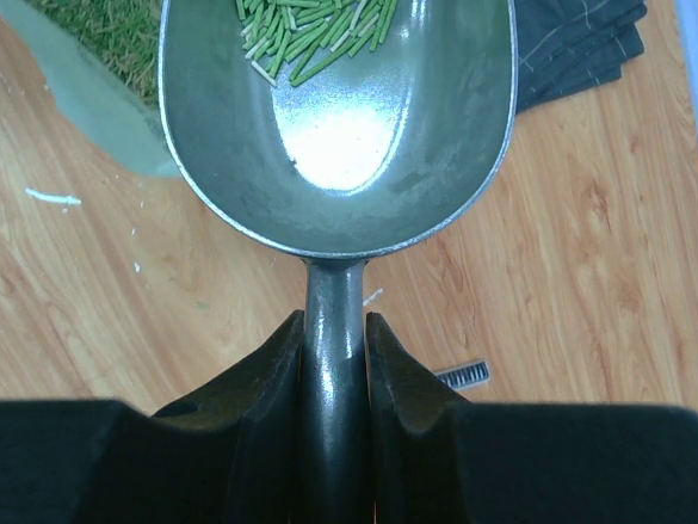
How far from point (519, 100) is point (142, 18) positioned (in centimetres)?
30.3

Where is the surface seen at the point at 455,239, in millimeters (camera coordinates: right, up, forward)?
(96, 20, 418)

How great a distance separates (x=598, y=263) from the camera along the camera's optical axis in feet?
1.55

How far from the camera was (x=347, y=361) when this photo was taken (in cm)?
10.3

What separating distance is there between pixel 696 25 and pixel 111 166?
576 mm

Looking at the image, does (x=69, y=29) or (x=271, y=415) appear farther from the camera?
(x=69, y=29)

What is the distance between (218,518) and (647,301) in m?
0.57

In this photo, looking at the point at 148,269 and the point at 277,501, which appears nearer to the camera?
the point at 277,501

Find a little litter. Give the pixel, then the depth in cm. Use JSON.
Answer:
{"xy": [315, 17], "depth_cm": 13.4}

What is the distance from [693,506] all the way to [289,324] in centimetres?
10.6

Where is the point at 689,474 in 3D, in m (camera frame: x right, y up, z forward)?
(0.025, -0.016, 0.034)

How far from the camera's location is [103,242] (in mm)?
335

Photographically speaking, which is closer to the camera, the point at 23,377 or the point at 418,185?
the point at 418,185

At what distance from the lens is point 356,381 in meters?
0.09

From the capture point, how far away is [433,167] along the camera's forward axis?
0.13 m

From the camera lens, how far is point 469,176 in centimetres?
11.4

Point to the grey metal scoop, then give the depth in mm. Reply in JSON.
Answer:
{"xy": [339, 137], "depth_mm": 138}

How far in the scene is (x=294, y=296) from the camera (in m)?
0.38

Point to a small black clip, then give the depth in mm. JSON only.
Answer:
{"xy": [463, 376], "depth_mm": 428}

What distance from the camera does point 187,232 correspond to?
1.151 ft
